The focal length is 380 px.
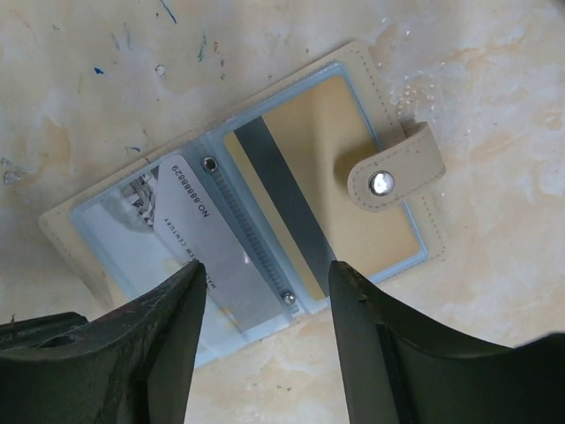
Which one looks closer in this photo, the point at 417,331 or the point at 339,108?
the point at 417,331

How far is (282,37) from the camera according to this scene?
0.504ft

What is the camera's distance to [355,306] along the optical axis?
0.103m

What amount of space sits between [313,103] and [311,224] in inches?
2.01

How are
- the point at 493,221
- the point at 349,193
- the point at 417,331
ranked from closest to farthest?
the point at 417,331, the point at 349,193, the point at 493,221

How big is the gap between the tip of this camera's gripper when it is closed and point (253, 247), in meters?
0.023

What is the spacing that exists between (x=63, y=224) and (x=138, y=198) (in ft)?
0.141

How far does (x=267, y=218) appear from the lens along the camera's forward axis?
0.545 feet

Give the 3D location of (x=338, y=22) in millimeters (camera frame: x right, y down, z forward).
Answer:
(22, -76, 152)

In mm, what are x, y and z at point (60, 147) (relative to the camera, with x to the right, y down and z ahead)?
(-97, -28, 165)

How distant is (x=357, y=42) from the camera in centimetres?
15.4

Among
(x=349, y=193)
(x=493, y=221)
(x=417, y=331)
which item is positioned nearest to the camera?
(x=417, y=331)

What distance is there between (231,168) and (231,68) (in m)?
0.041

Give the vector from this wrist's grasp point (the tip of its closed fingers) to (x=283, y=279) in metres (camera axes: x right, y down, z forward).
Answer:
(0.006, 0.009, 0.026)

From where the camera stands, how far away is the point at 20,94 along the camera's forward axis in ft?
0.521

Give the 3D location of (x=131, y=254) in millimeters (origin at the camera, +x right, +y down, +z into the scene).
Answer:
(-69, 19, 172)

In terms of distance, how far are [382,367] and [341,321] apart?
0.046 meters

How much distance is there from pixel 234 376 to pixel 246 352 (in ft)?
0.054

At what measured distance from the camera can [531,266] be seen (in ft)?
0.601

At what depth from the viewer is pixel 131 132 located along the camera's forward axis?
6.44 inches

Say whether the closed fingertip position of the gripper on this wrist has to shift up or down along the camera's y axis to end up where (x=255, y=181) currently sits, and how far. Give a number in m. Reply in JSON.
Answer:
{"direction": "up", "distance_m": 0.034}

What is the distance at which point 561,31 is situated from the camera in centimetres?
15.3

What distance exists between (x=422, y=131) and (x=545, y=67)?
0.062 meters

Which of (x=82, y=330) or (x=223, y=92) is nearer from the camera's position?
(x=82, y=330)

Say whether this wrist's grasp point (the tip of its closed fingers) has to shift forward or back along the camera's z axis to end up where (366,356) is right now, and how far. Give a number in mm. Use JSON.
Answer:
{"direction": "back", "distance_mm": 56}

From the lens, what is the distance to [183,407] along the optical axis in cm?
11.2

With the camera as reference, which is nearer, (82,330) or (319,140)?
(82,330)
